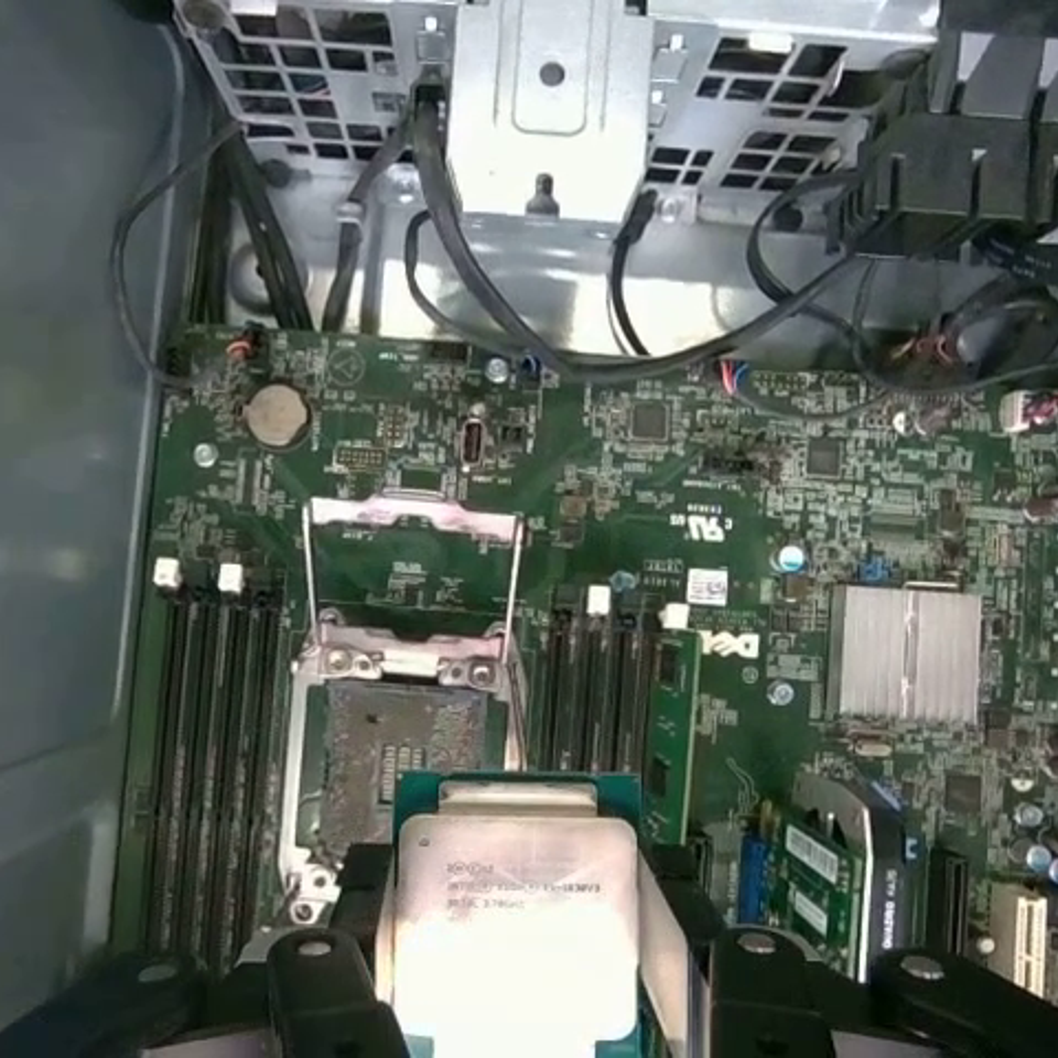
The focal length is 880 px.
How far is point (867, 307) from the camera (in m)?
0.292
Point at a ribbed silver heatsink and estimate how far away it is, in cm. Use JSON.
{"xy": [907, 651], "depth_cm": 27.4}
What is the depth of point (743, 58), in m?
0.228
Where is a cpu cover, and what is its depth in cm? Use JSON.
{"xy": [408, 510], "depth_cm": 28.8}
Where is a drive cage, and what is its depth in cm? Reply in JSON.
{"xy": [649, 89], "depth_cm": 21.3}
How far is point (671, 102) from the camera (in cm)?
25.1
